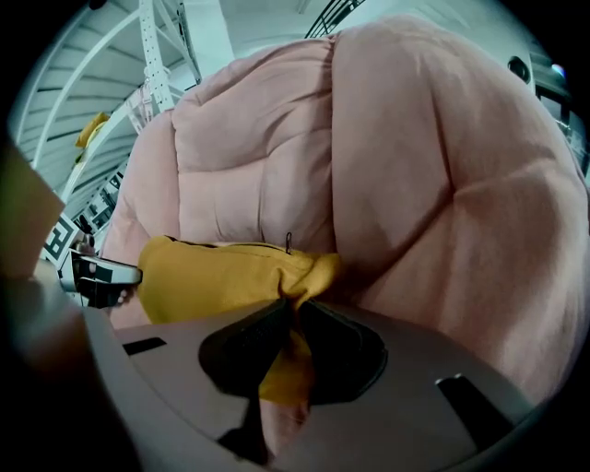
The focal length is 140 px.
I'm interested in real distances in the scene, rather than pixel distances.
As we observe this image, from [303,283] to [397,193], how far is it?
0.094 meters

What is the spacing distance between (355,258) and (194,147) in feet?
1.090

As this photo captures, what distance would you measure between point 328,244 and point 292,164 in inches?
4.44

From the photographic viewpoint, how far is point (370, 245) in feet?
0.362

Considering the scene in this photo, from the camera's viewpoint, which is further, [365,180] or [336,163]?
[336,163]

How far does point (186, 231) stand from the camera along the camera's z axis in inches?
10.19

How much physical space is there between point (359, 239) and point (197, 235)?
0.964 feet

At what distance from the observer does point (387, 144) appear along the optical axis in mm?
79

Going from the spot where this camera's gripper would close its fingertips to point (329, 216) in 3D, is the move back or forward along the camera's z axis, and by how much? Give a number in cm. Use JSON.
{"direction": "forward", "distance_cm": 5.5}

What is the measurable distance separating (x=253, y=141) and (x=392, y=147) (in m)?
0.194

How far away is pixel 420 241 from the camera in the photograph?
7.2 centimetres

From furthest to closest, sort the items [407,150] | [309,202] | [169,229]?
[169,229]
[309,202]
[407,150]

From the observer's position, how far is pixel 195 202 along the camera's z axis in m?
0.245

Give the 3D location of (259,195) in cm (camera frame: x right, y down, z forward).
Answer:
(-5.5, -5.8, 20.5)

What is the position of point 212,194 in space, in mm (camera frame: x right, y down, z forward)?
(-158, -76, 237)

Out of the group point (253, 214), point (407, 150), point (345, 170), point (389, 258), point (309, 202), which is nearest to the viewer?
point (407, 150)

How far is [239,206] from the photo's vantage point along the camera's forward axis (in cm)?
22.1

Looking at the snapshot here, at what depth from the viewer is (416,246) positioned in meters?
0.075

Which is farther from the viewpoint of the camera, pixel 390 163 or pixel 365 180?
pixel 365 180

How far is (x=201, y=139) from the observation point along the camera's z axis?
0.657 feet

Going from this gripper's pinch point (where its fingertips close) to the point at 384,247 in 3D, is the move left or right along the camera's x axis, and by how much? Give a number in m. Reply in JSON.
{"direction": "right", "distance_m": 0.077}

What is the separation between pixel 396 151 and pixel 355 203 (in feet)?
0.179

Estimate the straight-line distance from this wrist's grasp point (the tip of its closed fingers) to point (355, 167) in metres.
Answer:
0.129

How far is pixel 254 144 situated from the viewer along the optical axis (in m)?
0.192

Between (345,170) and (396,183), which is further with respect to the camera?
(345,170)

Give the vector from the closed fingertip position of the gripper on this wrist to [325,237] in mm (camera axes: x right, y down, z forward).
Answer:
(44, -49, 60)

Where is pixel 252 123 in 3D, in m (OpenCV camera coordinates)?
(-0.065, -0.166, 0.171)
